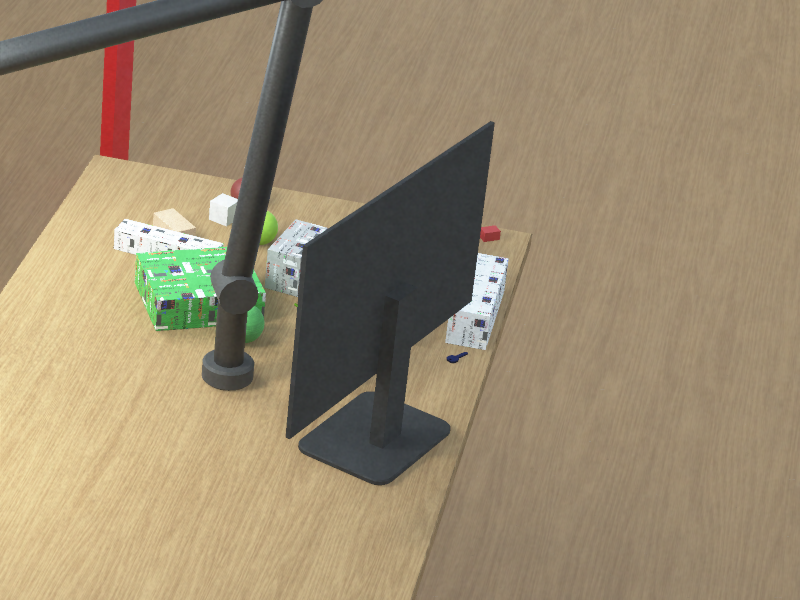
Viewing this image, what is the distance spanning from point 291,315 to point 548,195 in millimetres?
2260

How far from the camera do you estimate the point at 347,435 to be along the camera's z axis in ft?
13.52

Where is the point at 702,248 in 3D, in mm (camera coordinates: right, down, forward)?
(747, -127, 6449)

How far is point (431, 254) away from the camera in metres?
4.07

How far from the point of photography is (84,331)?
14.211 feet

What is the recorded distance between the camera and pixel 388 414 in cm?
407.2

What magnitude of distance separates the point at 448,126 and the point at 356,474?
2.96 m

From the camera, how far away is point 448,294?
4.18 metres

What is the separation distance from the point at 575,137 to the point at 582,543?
6.070 ft

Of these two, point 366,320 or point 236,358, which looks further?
point 236,358

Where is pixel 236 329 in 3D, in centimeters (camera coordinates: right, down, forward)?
(-26.2, 4.7, 417.8)

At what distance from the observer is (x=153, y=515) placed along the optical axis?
12.798 ft

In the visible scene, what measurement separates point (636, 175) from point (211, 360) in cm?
272.3

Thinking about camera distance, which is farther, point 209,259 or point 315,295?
point 209,259

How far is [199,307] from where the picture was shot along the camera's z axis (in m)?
4.36

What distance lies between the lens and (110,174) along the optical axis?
4.81m

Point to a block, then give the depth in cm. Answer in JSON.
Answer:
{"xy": [222, 209], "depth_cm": 467.6}

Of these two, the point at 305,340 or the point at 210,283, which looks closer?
the point at 305,340
